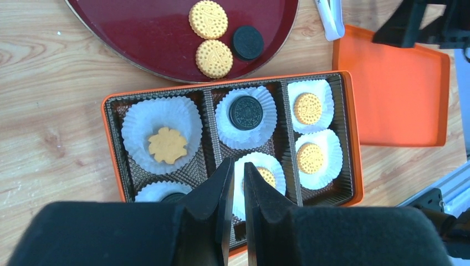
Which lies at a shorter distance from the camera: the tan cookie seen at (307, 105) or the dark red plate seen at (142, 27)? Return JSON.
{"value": "dark red plate"}

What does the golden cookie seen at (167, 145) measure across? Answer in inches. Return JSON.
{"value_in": 1.5}

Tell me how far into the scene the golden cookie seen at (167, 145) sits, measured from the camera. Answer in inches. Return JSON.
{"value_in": 11.0}

